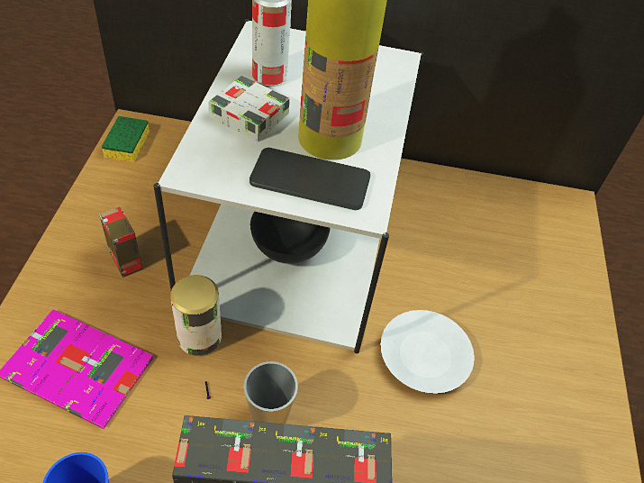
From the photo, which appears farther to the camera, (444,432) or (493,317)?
(493,317)

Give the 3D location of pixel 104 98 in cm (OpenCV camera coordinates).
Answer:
(-93.6, -61.6, 271.9)

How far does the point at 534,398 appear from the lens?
95.8 centimetres

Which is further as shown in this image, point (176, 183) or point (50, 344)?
point (50, 344)

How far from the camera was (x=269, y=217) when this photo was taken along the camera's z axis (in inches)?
43.12

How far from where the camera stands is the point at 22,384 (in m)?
0.89

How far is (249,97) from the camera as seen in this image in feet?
2.85

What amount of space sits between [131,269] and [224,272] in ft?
0.49

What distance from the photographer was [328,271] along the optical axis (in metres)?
1.06

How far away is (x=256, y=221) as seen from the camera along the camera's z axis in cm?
106.9

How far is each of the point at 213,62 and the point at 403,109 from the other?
0.43 m

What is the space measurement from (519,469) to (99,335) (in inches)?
24.91

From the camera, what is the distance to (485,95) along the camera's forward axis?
114.0cm

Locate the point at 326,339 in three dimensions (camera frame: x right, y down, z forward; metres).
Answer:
(0.007, 0.150, 0.982)

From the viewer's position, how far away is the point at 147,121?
123.4cm

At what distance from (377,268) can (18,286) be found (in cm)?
58.6
